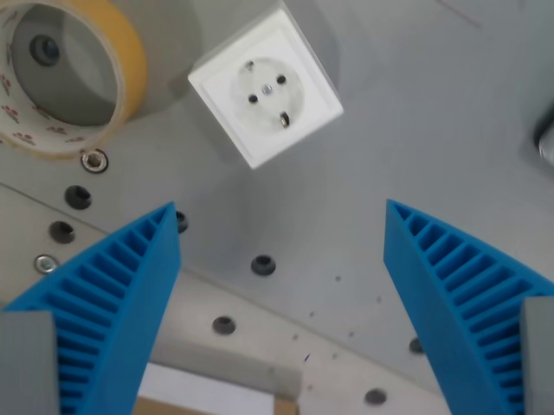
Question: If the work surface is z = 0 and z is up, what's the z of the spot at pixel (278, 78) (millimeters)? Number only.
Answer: 32

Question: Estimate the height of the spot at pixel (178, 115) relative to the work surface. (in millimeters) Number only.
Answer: 0

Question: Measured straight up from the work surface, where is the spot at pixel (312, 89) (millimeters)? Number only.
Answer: 49

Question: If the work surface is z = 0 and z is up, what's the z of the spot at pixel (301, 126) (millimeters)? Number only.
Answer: 49

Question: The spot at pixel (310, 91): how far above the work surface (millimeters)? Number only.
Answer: 49

